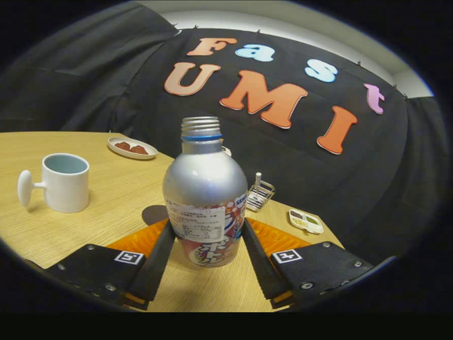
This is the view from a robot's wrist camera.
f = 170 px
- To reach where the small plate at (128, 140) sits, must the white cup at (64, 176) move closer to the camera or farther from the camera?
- Farther
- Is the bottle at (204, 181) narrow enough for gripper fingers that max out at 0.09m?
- Yes
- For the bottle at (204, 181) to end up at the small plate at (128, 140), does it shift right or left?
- Left
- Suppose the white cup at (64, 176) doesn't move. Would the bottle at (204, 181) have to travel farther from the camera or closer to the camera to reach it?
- Farther
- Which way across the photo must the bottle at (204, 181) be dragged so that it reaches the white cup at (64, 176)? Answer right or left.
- Left
